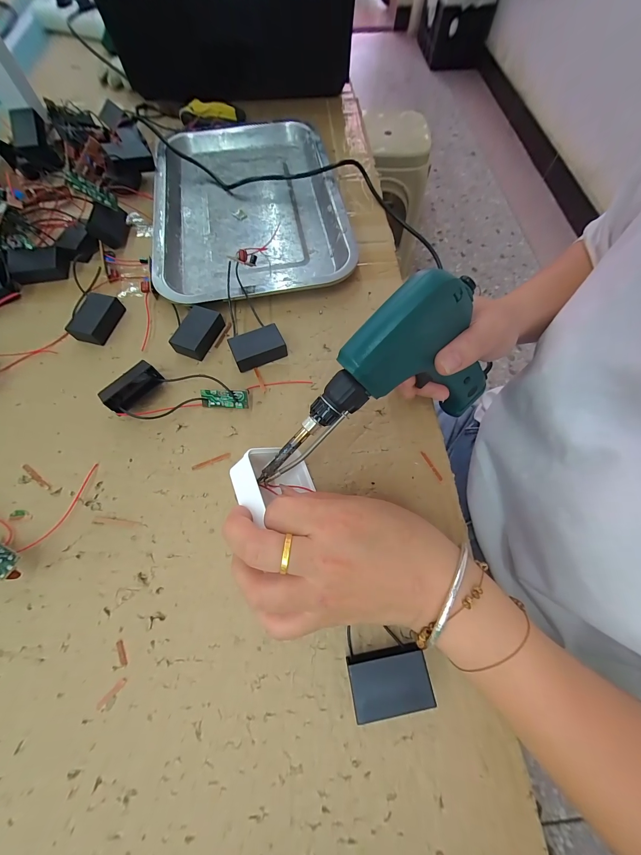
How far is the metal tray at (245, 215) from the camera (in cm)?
34.6
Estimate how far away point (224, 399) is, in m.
0.25
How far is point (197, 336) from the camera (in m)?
0.27
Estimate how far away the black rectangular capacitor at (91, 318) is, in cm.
29.0
